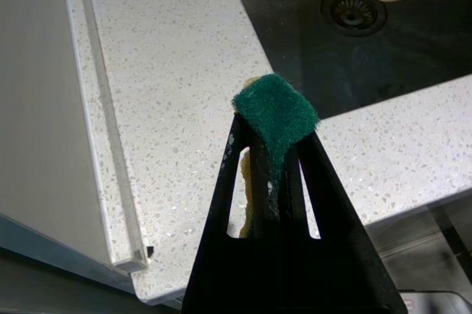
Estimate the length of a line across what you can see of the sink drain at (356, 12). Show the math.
Actual size ≈ 11.7 cm
Edge pixels: (321, 12), (385, 12)
Size in pixels = 385 − 321 = 64 px
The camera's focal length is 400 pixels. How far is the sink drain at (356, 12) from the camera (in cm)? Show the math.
Depth = focal length × actual size / size in pixels = 400 × 11.7 / 64 = 73.1 cm
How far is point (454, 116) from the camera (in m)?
0.348
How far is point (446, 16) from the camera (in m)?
0.709
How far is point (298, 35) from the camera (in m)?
0.691
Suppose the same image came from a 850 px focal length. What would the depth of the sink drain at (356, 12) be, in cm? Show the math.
Depth = focal length × actual size / size in pixels = 850 × 11.7 / 64 = 155.4 cm
